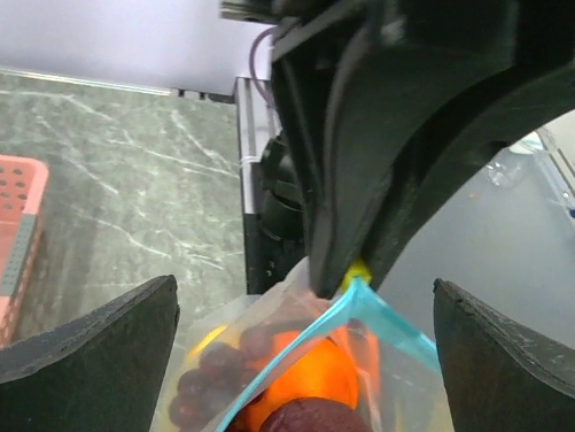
Operator: What's the depth of the spot at pixel (23, 5) in this frame?
Robot: 25.6in.
Operator: What's the camera depth reading for the spot at pixel (436, 301)?
Robot: 5.4in.
Operator: i need the depth for the spot at pixel (139, 231)
Robot: 21.3in.
Operator: Farther one, the spot at pixel (1, 46) or the spot at pixel (126, 233)?
Robot: The spot at pixel (1, 46).
Operator: If you measured straight from the spot at pixel (1, 46) to the spot at pixel (436, 301) with a ruler, what would you get?
Robot: 29.1in.
Operator: How far is it from the spot at pixel (550, 359) over to the spot at pixel (126, 233)?
Robot: 19.7in.
Operator: I'd like the distance from the camera to the spot at pixel (368, 22).
Robot: 2.9in.
Operator: Looking at this photo, what's the depth of the spot at pixel (550, 359)?
Robot: 3.3in.
